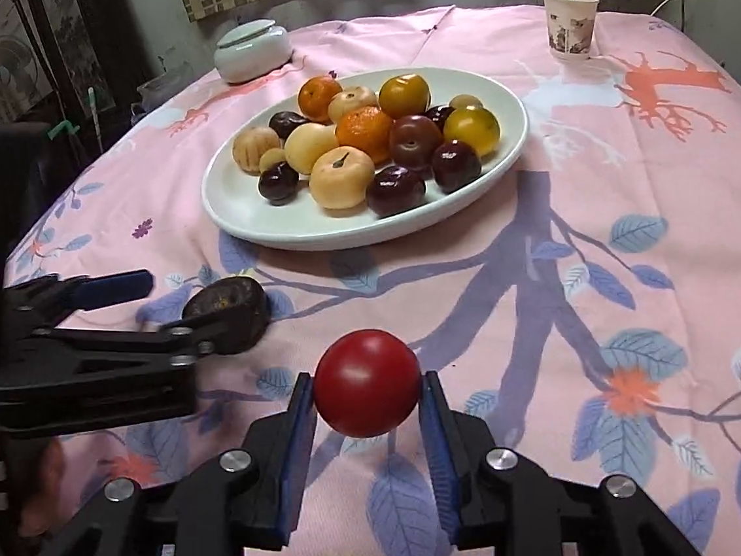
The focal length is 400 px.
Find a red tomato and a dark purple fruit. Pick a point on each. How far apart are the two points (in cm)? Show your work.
Red tomato: pixel (366, 379), depth ~ 10.9 cm
Dark purple fruit: pixel (399, 190), depth ~ 23.4 cm
Gap in the image plane ~ 8.3 cm
Depth gap = 23.4 - 10.9 = 12.5 cm
Distance = sqrt(gap in the image plane**2 + depth gap**2) = sqrt(8.3**2 + 12.5**2) = 15.0 cm
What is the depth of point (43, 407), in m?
0.095
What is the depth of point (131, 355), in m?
0.120
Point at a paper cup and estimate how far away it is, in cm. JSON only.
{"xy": [569, 10], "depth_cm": 34.4}
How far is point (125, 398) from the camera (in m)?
0.114
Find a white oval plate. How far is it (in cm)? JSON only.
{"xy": [228, 193], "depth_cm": 30.6}
